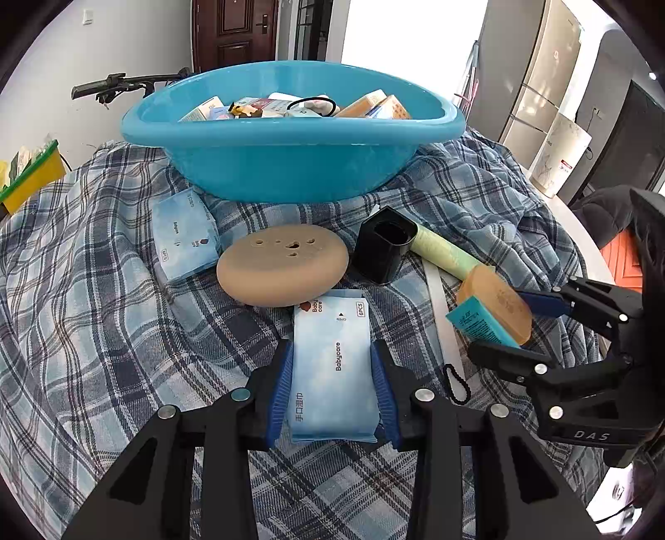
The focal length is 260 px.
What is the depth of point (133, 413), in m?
0.098
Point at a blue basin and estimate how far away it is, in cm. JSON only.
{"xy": [291, 137], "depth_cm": 10.7}
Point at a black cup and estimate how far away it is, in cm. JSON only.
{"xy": [384, 245], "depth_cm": 14.8}
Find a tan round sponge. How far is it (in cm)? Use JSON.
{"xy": [282, 263], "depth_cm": 14.3}
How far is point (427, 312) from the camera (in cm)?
16.8
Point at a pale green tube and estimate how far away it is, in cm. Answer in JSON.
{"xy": [447, 253], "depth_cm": 18.0}
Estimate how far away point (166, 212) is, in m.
0.169
